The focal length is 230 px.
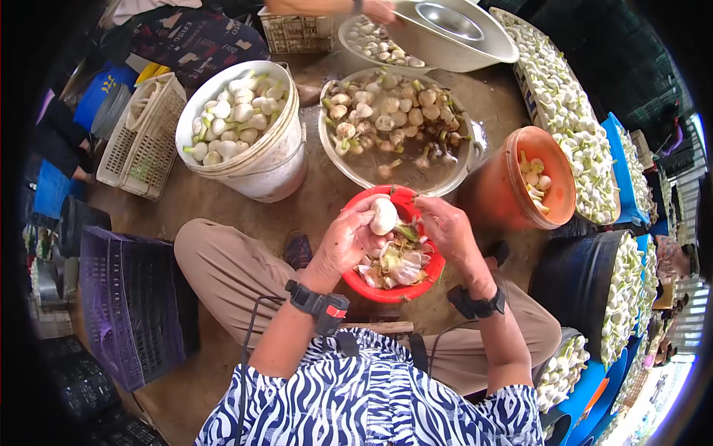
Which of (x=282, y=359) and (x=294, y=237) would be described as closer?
(x=282, y=359)

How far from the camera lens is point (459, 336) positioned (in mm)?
454

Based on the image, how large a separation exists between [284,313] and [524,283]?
37.23 inches

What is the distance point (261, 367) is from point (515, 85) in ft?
5.83

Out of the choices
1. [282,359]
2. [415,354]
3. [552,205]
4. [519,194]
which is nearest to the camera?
[282,359]

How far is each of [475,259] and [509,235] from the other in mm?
707

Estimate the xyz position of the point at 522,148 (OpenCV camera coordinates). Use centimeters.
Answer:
(54.1, -28.9, 62.8)

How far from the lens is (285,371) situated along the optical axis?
301 millimetres

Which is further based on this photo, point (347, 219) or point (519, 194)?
point (519, 194)

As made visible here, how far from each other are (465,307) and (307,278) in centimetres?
27.2

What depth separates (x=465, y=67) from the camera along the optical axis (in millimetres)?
513

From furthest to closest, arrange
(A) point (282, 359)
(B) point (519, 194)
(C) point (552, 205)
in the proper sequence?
(C) point (552, 205) → (B) point (519, 194) → (A) point (282, 359)

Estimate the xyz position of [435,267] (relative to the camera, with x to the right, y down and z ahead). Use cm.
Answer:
(17.2, 9.3, 56.0)

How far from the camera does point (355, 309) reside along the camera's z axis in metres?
0.73

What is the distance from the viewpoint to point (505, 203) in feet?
1.89

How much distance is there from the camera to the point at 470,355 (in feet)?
1.34

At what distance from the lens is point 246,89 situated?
1.353ft

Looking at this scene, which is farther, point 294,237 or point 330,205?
point 330,205

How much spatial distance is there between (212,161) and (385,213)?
41.8 cm

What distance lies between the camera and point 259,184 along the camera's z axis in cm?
53.2

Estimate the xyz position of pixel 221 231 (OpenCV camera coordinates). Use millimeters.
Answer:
(-266, 1, 350)

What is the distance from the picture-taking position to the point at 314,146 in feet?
2.58

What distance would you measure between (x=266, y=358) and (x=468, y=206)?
2.639 feet
